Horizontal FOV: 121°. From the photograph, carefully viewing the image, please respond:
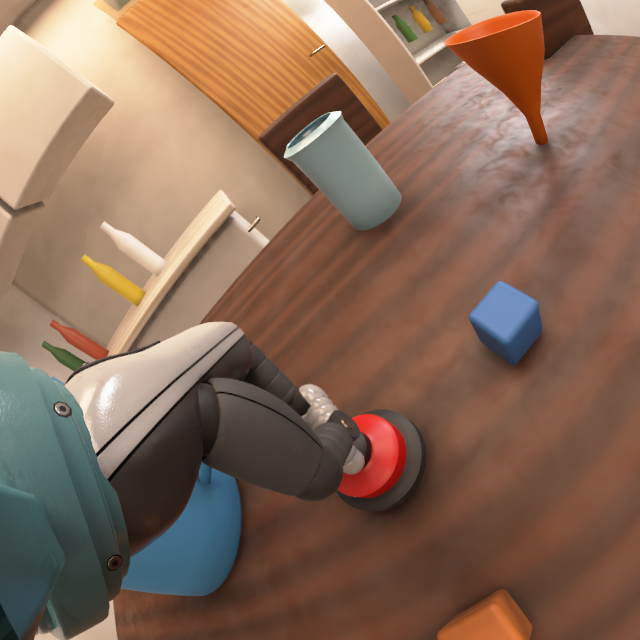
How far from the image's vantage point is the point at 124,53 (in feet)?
3.508

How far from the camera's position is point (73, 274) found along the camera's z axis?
1613 mm

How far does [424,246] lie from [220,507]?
1.008 feet

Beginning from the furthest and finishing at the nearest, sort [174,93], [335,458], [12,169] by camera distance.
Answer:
[174,93], [12,169], [335,458]

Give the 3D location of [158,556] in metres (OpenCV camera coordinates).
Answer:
(-0.126, 0.184, 0.162)

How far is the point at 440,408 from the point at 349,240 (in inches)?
9.76

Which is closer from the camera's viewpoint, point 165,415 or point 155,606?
point 165,415

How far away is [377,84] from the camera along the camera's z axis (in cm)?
173.2

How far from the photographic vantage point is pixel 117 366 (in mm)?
62

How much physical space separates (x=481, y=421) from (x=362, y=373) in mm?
108

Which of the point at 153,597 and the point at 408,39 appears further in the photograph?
the point at 408,39

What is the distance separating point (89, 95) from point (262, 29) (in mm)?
1083

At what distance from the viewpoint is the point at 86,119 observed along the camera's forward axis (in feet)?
2.807

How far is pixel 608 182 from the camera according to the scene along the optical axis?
156mm

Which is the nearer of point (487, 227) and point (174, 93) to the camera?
point (487, 227)

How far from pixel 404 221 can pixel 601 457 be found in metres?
0.288

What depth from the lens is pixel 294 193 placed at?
1.965 metres

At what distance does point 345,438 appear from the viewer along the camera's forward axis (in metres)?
0.120

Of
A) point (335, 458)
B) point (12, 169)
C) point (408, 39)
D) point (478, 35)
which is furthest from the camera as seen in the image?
point (408, 39)

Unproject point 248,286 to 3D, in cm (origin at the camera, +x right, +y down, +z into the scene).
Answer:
(-12.2, -5.7, 50.9)

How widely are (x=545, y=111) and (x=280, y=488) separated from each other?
46.0 cm

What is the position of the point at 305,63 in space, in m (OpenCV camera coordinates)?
(-0.087, -1.535, 1.365)

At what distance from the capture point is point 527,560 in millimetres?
95
